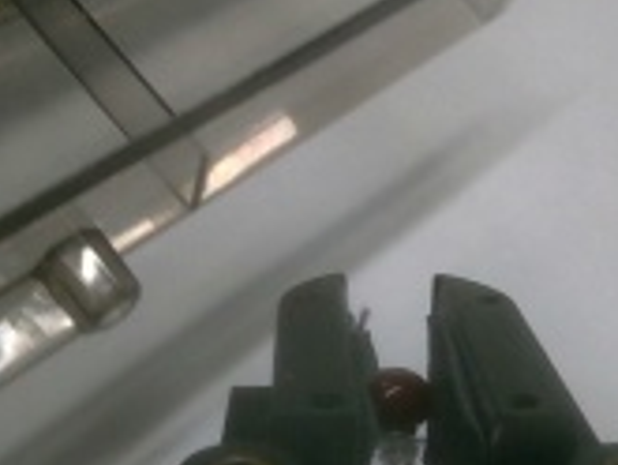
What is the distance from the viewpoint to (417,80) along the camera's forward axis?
0.192m

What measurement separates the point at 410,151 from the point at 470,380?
0.343 feet

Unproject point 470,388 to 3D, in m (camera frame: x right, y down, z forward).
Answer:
(0.016, 0.016, 0.082)

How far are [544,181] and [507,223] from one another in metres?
0.016

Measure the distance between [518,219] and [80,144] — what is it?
0.309 feet

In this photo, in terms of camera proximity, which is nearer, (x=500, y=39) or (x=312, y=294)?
(x=312, y=294)

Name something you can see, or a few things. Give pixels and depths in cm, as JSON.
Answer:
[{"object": "small dark red bead", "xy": [402, 395], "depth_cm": 9.4}]

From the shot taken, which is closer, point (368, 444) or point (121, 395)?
point (368, 444)

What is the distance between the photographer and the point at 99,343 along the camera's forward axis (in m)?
0.148

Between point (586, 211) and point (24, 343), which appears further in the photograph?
point (586, 211)

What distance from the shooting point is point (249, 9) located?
7.59 inches

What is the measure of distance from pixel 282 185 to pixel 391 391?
0.275 feet

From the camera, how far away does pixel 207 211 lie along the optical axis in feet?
0.542

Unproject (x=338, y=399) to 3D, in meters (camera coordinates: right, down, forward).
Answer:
(0.003, 0.016, 0.078)

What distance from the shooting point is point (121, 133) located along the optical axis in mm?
171

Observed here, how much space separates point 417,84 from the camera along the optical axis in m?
0.192

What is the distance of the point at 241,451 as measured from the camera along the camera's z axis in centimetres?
7.2

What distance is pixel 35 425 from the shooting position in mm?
138
